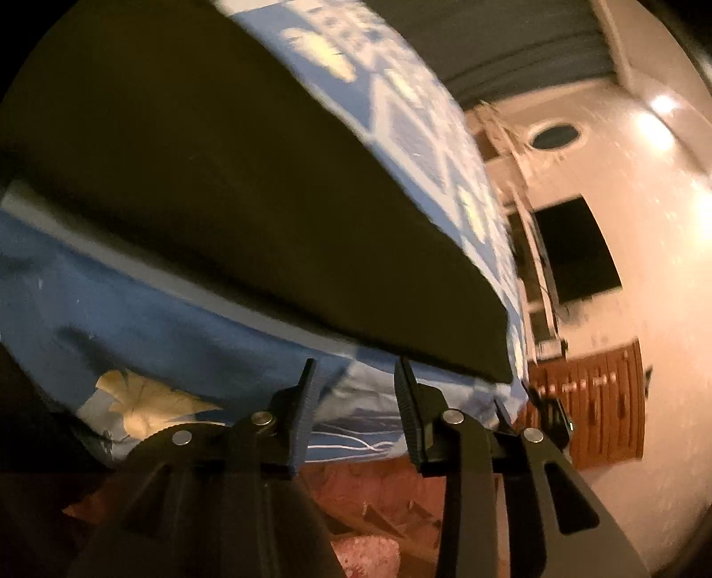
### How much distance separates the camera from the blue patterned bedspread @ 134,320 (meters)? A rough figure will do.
0.09 m.

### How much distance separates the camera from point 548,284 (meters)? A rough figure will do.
1.49 m.

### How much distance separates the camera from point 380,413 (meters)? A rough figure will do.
0.22 m.

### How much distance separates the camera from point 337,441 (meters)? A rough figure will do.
0.23 m.

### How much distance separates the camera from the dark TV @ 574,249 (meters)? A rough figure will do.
1.42 m.

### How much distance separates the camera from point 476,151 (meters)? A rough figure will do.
1.07 m.

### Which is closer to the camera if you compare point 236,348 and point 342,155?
Point 236,348.

